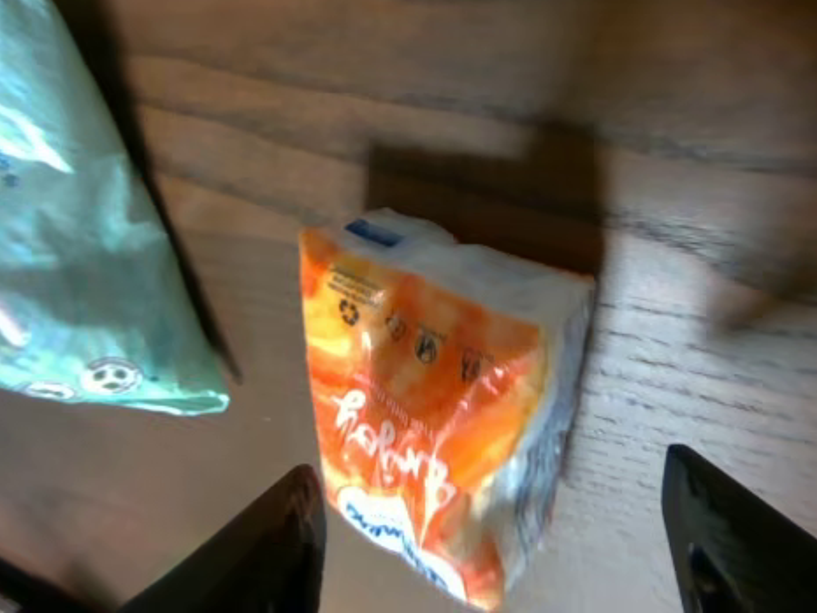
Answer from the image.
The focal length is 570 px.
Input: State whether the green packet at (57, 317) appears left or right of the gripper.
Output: left
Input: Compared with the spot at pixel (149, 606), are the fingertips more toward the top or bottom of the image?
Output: top
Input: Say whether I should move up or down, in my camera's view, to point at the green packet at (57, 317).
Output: up
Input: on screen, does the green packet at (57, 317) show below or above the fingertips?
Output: above
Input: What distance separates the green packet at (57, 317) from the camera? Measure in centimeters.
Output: 13.4 cm
